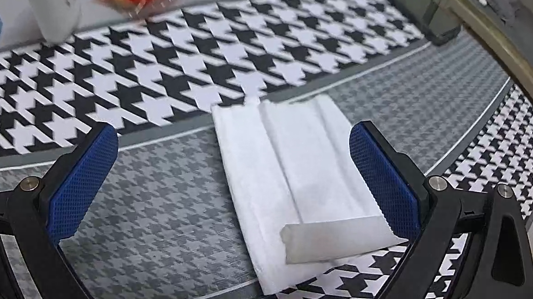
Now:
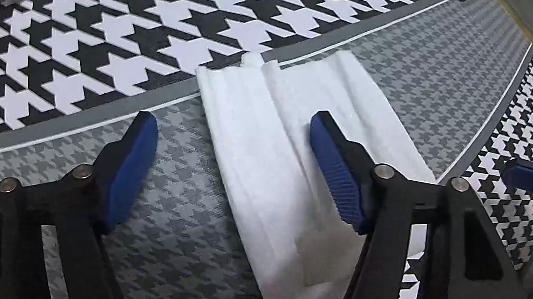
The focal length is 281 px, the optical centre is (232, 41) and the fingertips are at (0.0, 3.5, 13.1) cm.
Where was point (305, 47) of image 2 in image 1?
[293, 92]
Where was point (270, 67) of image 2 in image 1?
[264, 106]
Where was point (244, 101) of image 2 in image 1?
[245, 131]
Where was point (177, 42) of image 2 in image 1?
[195, 87]
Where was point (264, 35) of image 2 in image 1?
[262, 83]
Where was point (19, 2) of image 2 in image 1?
[60, 45]
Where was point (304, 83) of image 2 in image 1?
[290, 118]
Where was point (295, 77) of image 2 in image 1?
[283, 114]
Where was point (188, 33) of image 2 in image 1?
[203, 81]
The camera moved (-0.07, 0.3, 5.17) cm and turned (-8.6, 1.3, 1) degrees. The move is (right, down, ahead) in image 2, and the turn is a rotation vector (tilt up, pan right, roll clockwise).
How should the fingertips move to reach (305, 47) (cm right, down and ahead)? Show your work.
In image 1: (293, 92)
Lens distortion: small
Corrected for the turn = (293, 92) rotated by (8.6, -1.3, -1) degrees = (286, 48)
Disparity in x = 286 - 305 = -19 px
Pixels from centre = 286 - 232 = 54 px
Depth = (focal length * move right - pixels from centre * move ahead) / disparity = (281 * (-0.07) - 54 * 5.17) / (-19) = (-19.67 - 279.18) / (-19) = -298.85 / (-19) = 15.7 cm
Right of the camera = (x - centre x) * depth / focal length = (305 - 232) * 15.7 / 281 = 4.1 cm
Down from the camera = (y - centre y) * depth / focal length = (47 - 41) * 15.7 / 281 = 0.3 cm
Offset = (right, down, depth) - fingertips = (4.1, 0.3, 15.7) - (0.0, 3.5, 13.1) = (4.1, -3.2, 2.6) cm
Between the fingers? no
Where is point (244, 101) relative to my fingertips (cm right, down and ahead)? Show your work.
In image 1: (245, 131)
Lens distortion: too large to triangulate
Estimated depth: about 12.5 cm
Right of the camera = (x - centre x) * depth / focal length = (244 - 232) * 12.5 / 281 = 0.5 cm
Down from the camera = (y - centre y) * depth / focal length = (101 - 41) * 12.5 / 281 = 2.7 cm
Offset = (right, down, depth) - fingertips = (0.5, 2.7, 12.5) - (0.0, 3.5, 13.1) = (0.5, -0.8, -0.6) cm
Between the fingers? yes
